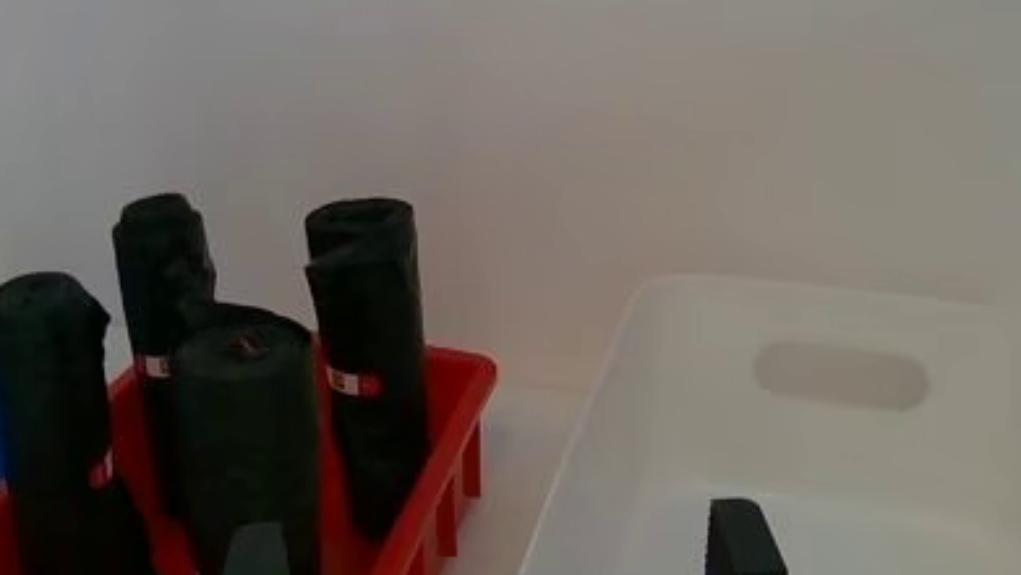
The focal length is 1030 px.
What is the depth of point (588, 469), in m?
0.389
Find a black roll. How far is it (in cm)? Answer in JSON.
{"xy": [87, 560], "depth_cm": 39.8}
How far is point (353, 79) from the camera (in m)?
0.585
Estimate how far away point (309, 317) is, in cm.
65.7
